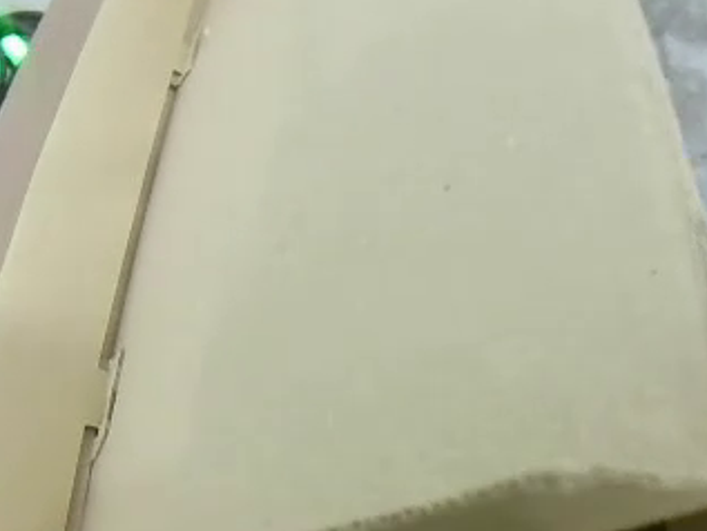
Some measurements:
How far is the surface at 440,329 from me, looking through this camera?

13.2 cm

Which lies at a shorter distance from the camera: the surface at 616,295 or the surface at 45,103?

the surface at 616,295

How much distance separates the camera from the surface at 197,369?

20.5 cm

